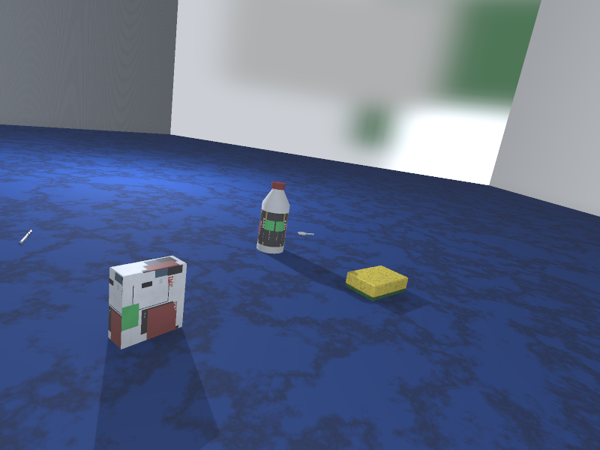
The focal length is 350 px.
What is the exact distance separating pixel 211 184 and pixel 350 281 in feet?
3.356

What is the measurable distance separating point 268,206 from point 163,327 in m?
0.370

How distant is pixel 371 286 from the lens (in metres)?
0.596

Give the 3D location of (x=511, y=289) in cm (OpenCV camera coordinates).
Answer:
(46.6, 14.3, 76.5)

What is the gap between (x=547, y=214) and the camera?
2.363 metres

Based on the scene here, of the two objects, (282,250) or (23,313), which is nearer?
(23,313)

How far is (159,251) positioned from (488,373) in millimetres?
577

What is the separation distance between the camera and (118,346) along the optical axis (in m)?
0.382

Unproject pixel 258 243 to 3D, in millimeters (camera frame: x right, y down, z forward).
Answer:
(-92, 41, 768)

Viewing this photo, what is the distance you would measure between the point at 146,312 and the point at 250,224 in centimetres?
58.1

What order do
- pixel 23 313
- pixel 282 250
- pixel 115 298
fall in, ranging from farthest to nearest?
pixel 282 250, pixel 23 313, pixel 115 298

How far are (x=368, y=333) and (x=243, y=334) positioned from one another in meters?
0.177

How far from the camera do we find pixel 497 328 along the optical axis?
0.568 metres

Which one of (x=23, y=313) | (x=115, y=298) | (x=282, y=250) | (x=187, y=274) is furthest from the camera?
(x=282, y=250)

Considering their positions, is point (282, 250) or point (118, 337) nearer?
point (118, 337)

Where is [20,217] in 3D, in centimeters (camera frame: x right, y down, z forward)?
(-59.6, -1.7, 74.2)

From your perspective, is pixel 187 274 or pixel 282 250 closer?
pixel 187 274

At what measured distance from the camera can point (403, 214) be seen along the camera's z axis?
1.511 metres

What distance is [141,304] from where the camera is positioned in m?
0.384

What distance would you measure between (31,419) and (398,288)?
539mm

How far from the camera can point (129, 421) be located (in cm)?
29.4

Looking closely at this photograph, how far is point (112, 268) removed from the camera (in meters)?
0.373

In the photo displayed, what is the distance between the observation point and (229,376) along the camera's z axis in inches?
14.39
